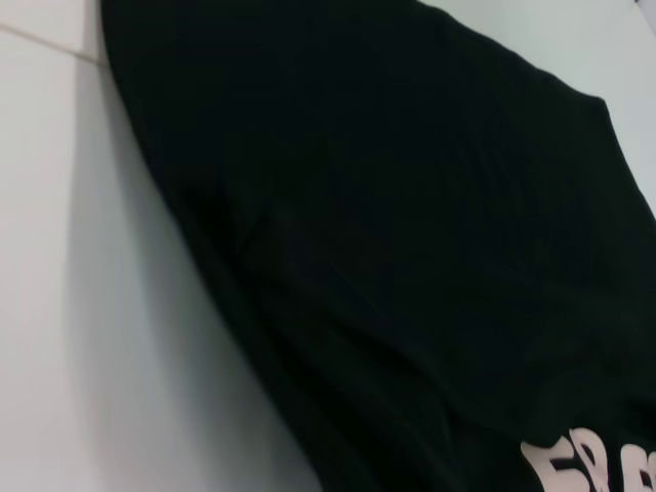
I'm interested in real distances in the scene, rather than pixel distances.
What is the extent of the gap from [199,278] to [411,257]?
13.0 cm

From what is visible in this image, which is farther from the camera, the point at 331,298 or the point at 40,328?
the point at 331,298

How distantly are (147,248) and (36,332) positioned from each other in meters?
0.05

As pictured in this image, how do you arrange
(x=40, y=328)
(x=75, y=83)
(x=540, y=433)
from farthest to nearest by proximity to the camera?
(x=540, y=433), (x=75, y=83), (x=40, y=328)

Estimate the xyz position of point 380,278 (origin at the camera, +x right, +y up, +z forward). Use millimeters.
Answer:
(30, -15, 317)

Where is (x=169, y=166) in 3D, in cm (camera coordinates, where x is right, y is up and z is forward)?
(-6.4, 3.5, 26.6)

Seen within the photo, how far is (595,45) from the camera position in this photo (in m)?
0.74

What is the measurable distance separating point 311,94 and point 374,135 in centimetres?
4.6

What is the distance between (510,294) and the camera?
1.229 feet

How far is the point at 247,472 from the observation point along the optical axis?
0.23 m

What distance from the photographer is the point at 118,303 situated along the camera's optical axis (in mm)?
227

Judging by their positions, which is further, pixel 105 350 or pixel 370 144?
pixel 370 144

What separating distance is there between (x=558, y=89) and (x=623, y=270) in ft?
0.61

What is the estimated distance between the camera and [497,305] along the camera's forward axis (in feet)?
1.19

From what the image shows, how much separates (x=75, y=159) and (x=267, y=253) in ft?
0.28

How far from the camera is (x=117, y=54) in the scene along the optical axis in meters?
0.28

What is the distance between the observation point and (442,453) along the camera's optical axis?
270 mm

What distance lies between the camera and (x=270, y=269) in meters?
0.27

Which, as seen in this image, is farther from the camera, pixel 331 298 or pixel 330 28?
pixel 330 28

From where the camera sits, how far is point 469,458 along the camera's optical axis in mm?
293

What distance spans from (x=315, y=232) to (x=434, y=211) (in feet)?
0.33

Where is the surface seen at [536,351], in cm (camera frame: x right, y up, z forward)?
(12.4, -5.9, 36.2)

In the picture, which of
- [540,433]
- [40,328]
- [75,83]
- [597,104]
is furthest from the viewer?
[597,104]
